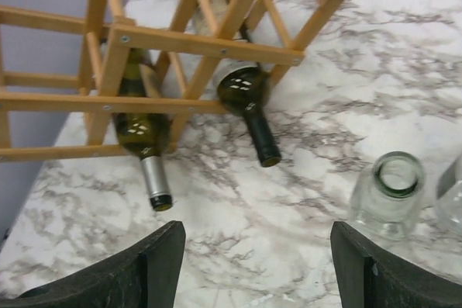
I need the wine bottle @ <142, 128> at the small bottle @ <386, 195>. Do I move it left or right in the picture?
Right.
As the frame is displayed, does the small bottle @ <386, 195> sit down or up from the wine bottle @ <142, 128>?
Down.
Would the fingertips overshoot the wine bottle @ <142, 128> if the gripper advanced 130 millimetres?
No.
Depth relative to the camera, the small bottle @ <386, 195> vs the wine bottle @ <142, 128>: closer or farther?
Closer.
